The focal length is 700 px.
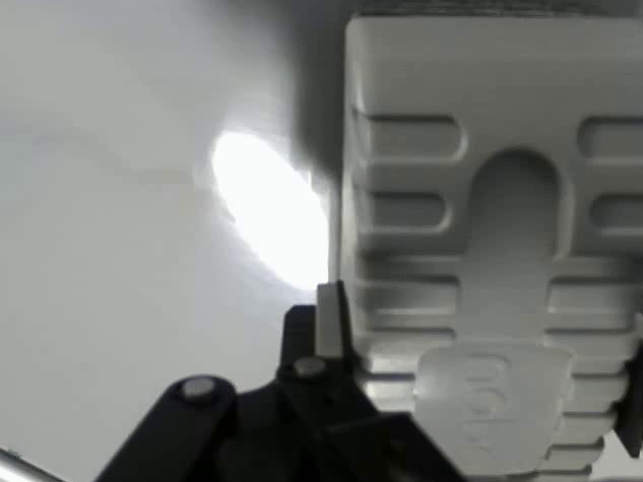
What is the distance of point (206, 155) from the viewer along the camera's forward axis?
0.599 ft

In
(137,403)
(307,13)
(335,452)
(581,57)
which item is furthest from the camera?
(137,403)

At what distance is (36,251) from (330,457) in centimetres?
13.2

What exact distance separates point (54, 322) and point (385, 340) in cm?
12.2

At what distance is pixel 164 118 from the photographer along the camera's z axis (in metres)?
0.18

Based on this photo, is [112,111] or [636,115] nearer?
[636,115]

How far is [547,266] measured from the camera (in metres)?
0.13

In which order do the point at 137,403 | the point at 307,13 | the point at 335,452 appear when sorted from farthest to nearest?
1. the point at 137,403
2. the point at 307,13
3. the point at 335,452

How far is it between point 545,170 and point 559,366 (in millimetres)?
42

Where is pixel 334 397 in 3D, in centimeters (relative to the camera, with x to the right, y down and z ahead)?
(0.2, 2.6, 11.4)

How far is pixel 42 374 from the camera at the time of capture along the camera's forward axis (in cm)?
22.5

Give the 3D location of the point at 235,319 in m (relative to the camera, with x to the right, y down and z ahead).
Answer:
(-0.027, 0.024, 0.216)

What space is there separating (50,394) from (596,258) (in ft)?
0.59

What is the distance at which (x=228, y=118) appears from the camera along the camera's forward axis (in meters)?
0.18

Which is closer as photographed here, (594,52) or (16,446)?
(594,52)

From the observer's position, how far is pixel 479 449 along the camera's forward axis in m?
0.15

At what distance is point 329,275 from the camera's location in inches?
8.19

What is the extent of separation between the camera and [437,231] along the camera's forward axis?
0.12 m

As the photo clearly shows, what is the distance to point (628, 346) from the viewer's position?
136 millimetres

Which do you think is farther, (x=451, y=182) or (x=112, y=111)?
(x=112, y=111)

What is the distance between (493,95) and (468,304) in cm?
3.9

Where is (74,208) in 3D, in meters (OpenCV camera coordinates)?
(-0.067, -0.009, 0.190)

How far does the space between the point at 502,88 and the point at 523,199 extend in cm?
2.0
